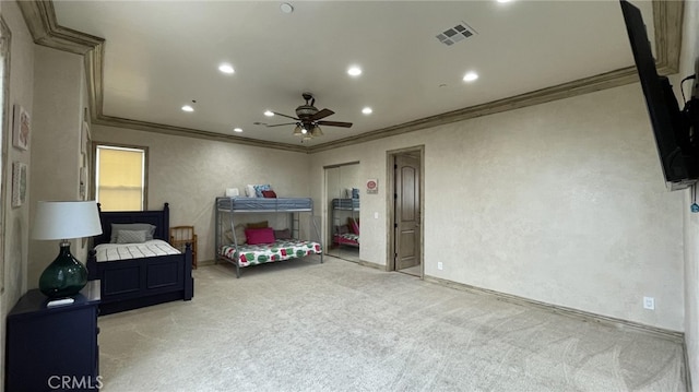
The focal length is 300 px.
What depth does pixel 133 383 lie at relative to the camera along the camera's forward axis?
2244 mm

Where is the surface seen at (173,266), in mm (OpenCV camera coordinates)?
(-2375, 956, 4012)

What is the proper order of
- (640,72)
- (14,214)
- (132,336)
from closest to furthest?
(640,72), (14,214), (132,336)

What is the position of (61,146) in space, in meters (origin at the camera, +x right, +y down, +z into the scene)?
(-2.49, -0.42, 2.58)

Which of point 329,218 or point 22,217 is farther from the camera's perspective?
point 329,218

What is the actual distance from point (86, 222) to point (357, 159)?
499 cm

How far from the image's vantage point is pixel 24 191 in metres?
2.19

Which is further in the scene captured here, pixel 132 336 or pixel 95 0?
pixel 132 336

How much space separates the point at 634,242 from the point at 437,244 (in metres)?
2.43

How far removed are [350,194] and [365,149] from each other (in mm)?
2199

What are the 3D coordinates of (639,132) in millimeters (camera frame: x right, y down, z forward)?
(3047, -666, 3131)

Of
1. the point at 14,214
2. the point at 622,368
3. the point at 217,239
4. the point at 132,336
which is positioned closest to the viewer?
the point at 14,214

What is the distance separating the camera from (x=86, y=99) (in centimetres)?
353

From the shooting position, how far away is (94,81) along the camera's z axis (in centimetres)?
346

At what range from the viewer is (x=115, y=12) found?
7.51 ft

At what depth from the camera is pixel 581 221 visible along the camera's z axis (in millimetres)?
3490

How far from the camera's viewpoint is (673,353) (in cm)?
269

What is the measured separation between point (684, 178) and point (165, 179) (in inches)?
268

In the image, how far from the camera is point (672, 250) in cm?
297

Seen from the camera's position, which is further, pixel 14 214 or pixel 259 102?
pixel 259 102

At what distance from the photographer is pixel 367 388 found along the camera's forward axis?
2.20 m

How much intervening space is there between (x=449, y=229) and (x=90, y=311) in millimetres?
4413

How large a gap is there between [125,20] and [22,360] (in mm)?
2526
